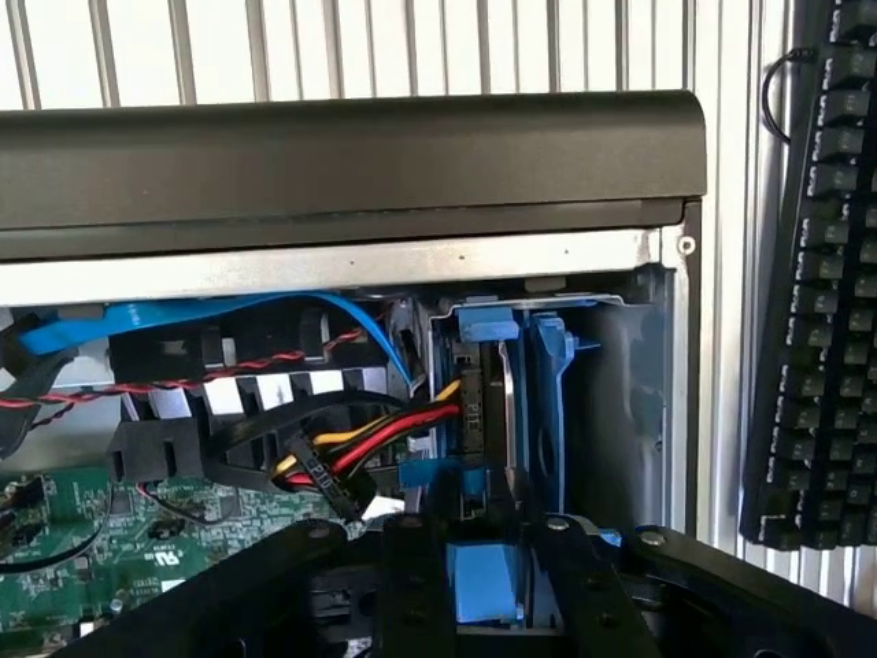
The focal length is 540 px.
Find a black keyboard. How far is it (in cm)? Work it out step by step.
Pixel: (811, 446)
Edge pixels: (808, 65), (808, 546)
Size in pixels = 546 - 65 = 481 px
Actual size ≈ 28.5 cm
Depth = focal length · actual size / size in pixels = 540 · 28.5 / 481 = 32.0 cm
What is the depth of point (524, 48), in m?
0.30
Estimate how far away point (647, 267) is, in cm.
15.5
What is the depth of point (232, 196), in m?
0.13
